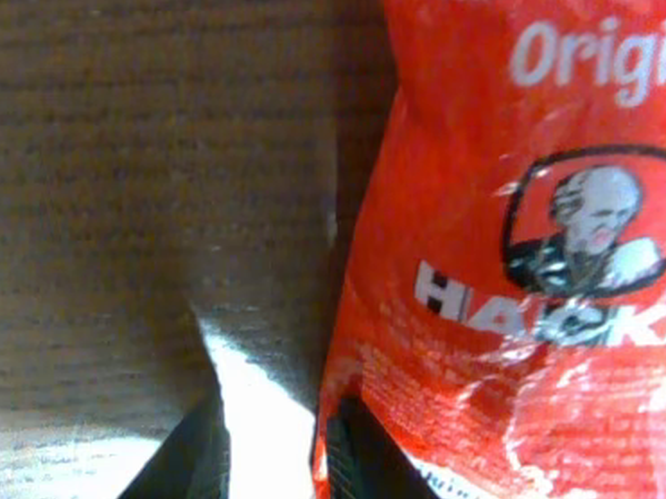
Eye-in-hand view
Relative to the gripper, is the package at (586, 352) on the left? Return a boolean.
False
